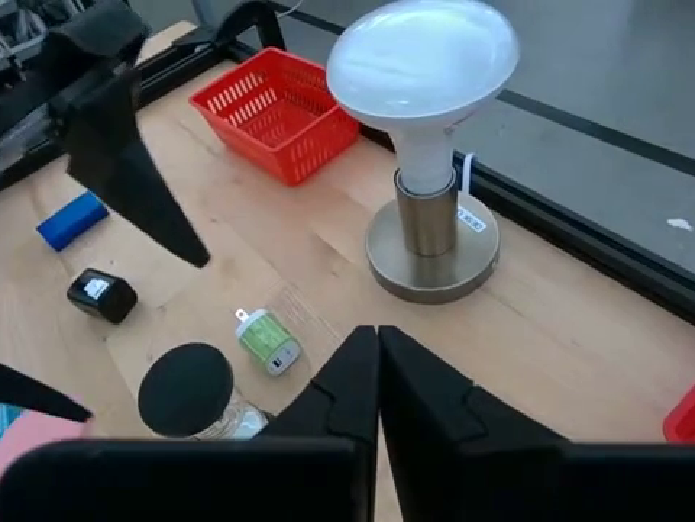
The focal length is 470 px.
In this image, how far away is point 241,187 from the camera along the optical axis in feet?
1.483

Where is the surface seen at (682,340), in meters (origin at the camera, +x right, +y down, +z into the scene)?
(0.200, 0.047, 0.285)

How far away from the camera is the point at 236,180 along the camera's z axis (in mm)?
460

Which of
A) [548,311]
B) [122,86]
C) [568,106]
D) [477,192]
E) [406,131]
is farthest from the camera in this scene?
[568,106]

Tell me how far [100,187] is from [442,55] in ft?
0.537

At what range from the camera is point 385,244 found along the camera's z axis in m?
0.352

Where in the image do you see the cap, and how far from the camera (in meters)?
(186, 389), 0.216 meters

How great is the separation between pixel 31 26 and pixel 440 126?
7.005 feet

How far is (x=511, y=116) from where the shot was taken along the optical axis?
5.654ft

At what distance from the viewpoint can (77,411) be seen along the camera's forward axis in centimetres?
15.4

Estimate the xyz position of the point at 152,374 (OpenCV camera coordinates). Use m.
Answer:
(-0.095, 0.055, 0.224)

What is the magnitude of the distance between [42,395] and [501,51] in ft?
0.761

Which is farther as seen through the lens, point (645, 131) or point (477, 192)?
point (645, 131)

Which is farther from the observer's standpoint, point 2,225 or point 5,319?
point 2,225

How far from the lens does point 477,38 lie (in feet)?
0.732

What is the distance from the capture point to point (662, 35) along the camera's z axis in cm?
185.9

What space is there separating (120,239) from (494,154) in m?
1.423

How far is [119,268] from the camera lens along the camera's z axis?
16.24 inches
